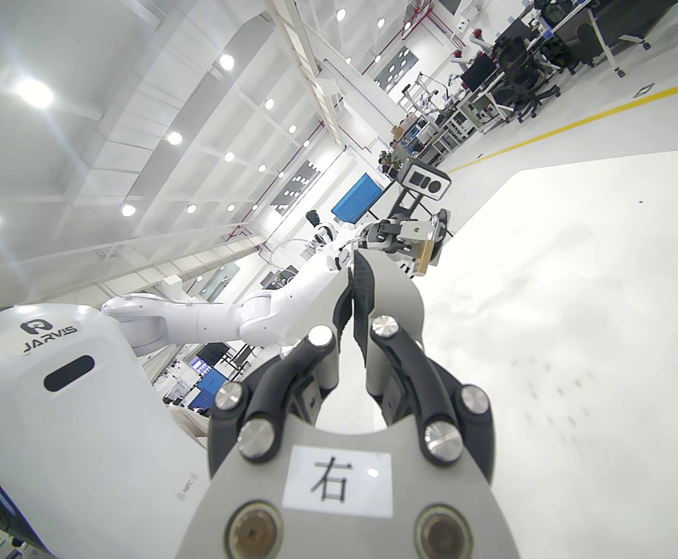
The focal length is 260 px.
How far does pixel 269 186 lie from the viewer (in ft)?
20.449

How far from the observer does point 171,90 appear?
2794 millimetres

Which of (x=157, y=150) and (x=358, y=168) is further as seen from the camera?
(x=358, y=168)

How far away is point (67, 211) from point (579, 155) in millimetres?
5068

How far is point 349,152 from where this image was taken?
618.2 centimetres

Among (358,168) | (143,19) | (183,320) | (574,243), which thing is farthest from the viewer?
(358,168)

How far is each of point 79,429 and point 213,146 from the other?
15.344 ft

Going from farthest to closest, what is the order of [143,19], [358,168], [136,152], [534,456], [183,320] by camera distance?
[358,168] → [136,152] → [143,19] → [183,320] → [534,456]

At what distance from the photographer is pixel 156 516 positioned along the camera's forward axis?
0.934 feet

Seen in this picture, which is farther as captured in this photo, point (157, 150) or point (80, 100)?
point (157, 150)

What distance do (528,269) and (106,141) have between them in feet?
12.622

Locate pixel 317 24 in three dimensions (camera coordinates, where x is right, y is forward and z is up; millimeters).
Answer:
(-388, 3741, 3566)

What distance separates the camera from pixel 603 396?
19.8cm

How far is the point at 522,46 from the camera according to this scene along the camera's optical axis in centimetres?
299.6

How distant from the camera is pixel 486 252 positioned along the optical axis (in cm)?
52.0

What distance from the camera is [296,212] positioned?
6171 millimetres

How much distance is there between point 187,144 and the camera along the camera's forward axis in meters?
3.571

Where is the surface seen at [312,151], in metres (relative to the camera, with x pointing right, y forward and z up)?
(-0.738, 6.263, 2.697)

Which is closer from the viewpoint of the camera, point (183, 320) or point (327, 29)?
point (183, 320)

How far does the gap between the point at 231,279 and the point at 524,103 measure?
619.0 centimetres

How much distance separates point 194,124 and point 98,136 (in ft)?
3.972

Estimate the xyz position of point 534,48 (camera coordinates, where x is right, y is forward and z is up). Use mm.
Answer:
(2413, 3036, 2659)

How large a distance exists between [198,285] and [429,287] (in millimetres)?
6292
